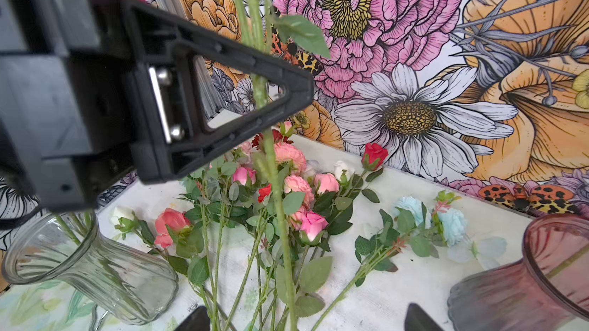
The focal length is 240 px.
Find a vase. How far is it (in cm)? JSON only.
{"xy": [508, 307], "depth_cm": 27.4}
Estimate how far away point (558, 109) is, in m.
0.358
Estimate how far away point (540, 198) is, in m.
0.464
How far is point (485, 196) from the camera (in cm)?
52.7
